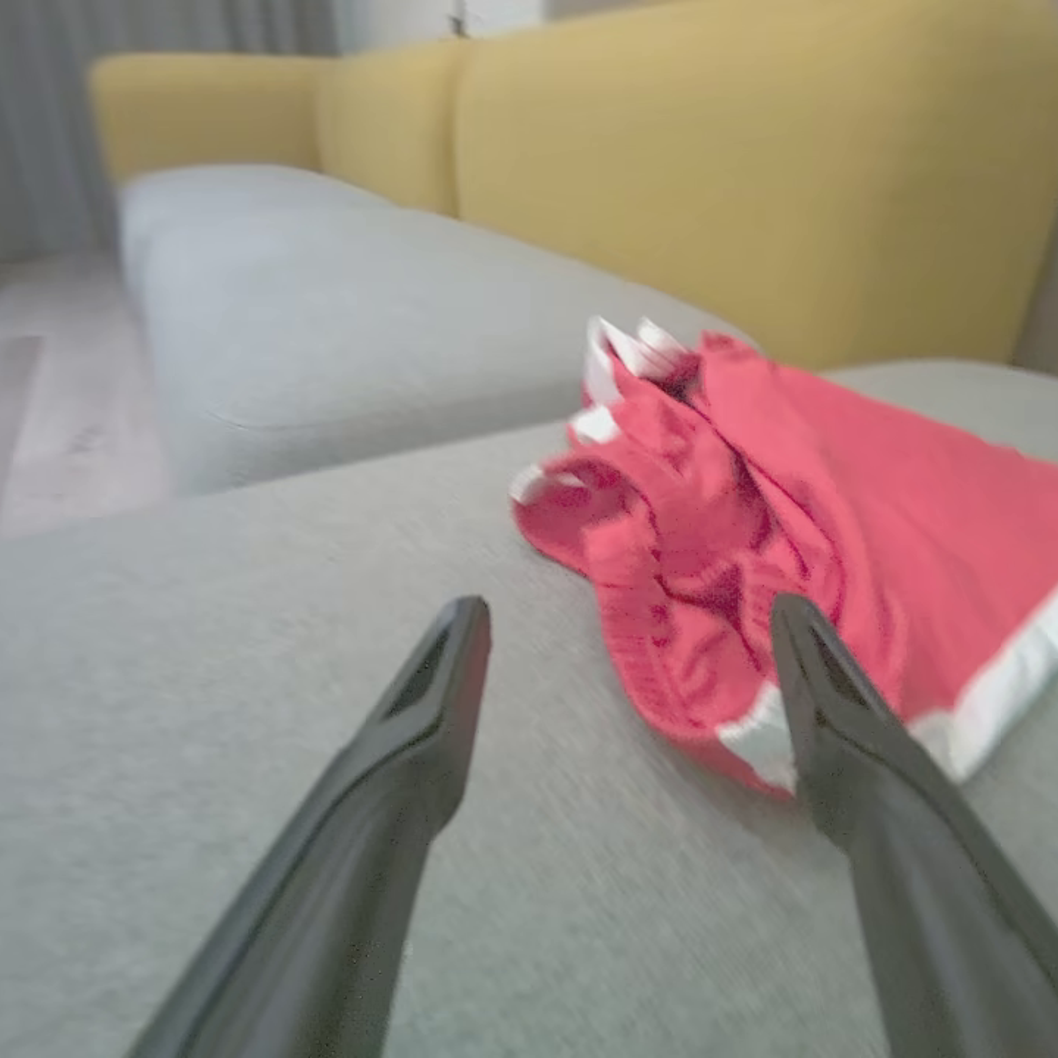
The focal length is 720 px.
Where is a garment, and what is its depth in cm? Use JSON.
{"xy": [745, 487], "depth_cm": 27.8}
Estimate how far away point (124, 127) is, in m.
2.015
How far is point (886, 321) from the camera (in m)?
0.731
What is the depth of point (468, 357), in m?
0.608
